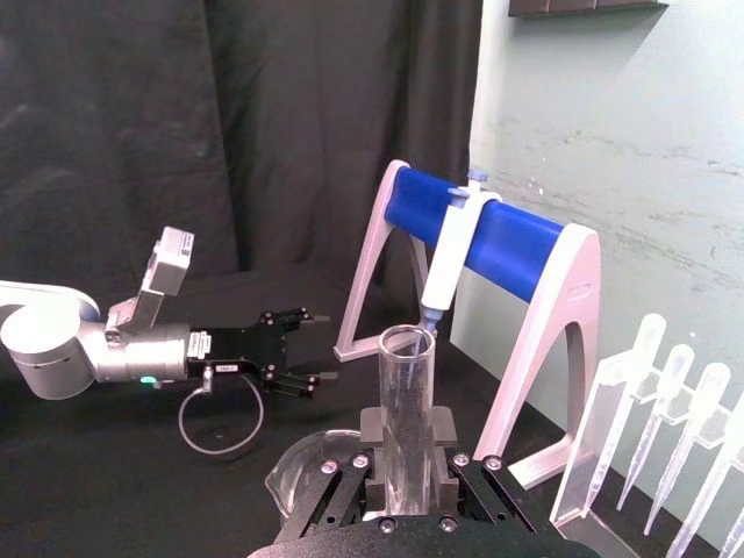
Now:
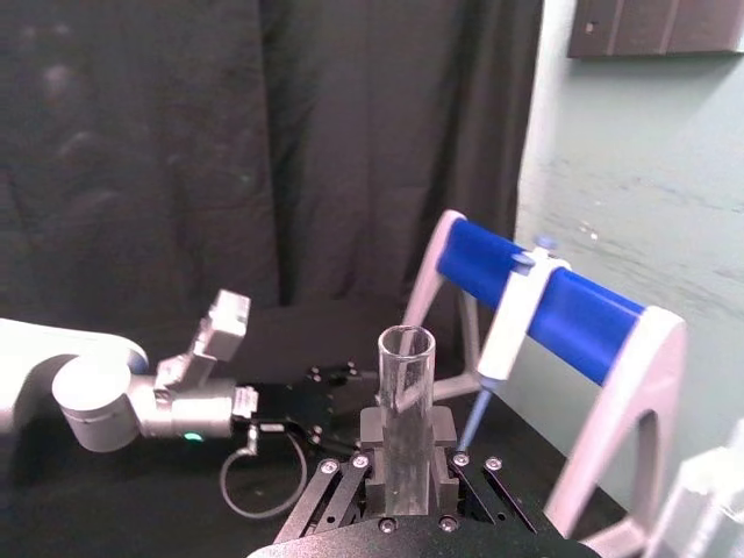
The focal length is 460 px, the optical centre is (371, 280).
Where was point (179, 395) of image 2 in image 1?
[132, 339]
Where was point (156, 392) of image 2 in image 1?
[107, 335]
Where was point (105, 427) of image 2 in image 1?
[57, 373]
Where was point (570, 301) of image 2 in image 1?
[502, 229]
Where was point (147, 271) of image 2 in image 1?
[99, 239]
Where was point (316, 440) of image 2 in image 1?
[270, 376]
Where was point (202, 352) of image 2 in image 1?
[149, 288]
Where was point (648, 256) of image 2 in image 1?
[589, 206]
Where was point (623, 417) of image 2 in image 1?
[548, 330]
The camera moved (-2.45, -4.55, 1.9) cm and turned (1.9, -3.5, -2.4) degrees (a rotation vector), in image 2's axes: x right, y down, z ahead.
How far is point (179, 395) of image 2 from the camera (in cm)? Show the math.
Same point in image 1: (132, 339)
Lens distortion: small
Without the rotation = (132, 339) rotated by (-1.9, 3.5, 2.4) degrees = (163, 343)
Shift in y = 343 − 395 = -52 px
Pixels from centre = 343 − 280 = 63 px
Depth = (focal length × move down − pixels from centre × move ahead) / shift = (460 × (-4.55) − 63 × 1.9) / (-52) = (-2093 − 119.7) / (-52) = -2212.7 / (-52) = 42.6 cm
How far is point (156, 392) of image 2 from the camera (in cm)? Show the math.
Same point in image 1: (107, 335)
Lens distortion: small
Without the rotation = (107, 335) rotated by (-1.9, 3.5, 2.4) degrees = (140, 338)
Shift in y = 338 − 392 = -54 px
Pixels from centre = 338 − 280 = 58 px
Depth = (focal length × move down − pixels from centre × move ahead) / shift = (460 × (-4.55) − 58 × 1.9) / (-54) = (-2093 − 110.2) / (-54) = -2203.2 / (-54) = 40.8 cm
